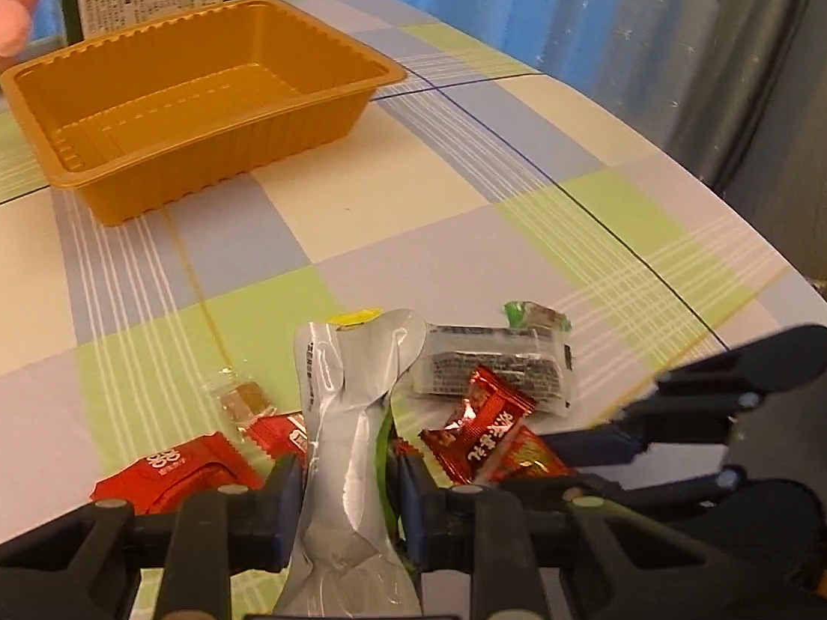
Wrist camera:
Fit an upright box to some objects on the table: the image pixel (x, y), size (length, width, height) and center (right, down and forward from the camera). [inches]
red candy wrapper: [476, 439], [1.9, 1.4, 0.8], [1.2, 2.3, 10.2] in

